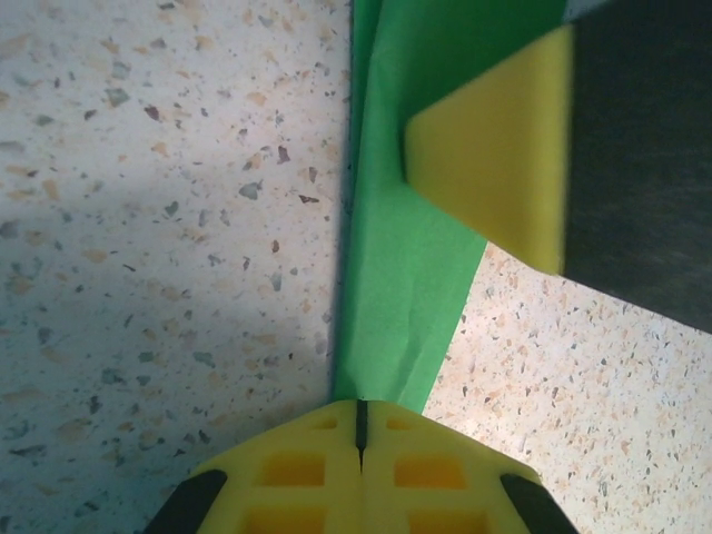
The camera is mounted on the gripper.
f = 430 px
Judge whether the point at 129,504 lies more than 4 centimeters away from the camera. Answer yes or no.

Yes

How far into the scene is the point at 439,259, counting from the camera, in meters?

0.104

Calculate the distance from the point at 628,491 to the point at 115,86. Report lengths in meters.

0.194

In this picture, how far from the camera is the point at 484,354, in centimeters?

11.6

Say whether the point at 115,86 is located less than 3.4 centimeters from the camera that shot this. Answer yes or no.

No

